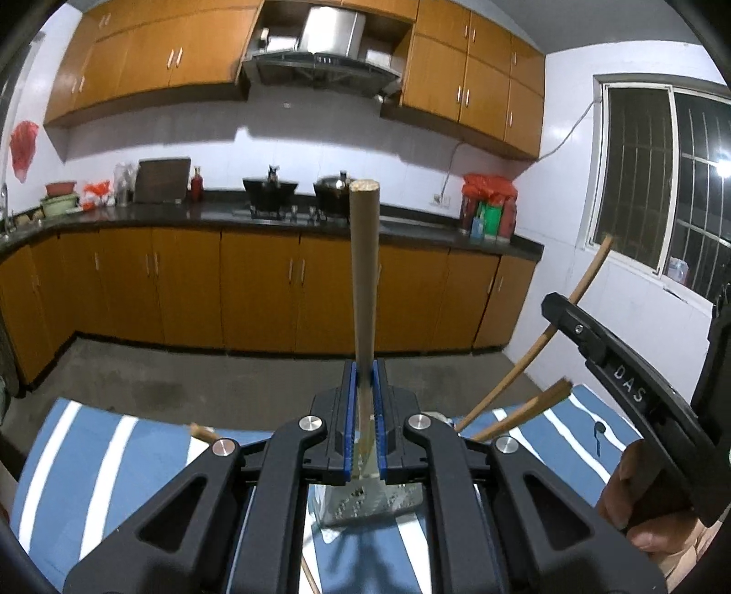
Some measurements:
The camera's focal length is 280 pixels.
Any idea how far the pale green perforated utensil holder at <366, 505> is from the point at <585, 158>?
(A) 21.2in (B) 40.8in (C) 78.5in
C

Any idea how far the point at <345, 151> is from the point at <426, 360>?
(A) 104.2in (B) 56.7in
B

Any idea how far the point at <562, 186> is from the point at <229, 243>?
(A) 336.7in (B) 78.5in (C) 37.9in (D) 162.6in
B

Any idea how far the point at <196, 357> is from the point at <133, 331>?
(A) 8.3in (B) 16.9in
B

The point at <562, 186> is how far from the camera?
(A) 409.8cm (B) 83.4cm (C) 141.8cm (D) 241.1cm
C

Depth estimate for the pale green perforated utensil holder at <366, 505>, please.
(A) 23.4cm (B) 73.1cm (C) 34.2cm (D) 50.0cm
A

